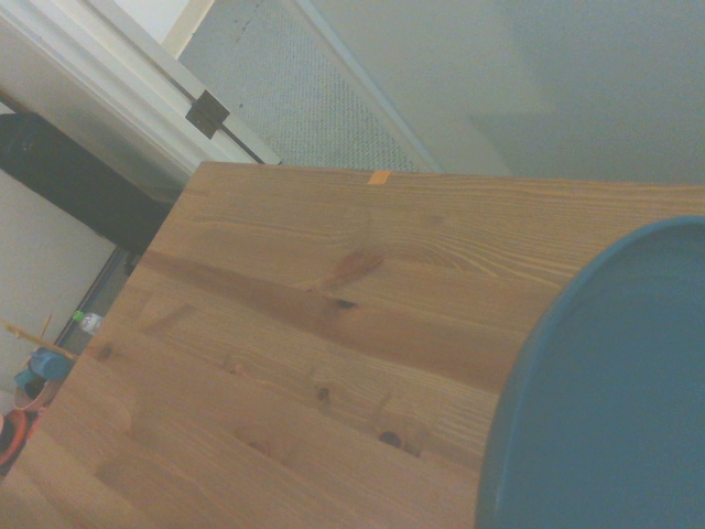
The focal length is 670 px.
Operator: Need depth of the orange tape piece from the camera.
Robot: Approx. 61.6 cm
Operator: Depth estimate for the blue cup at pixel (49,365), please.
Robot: Approx. 193.8 cm
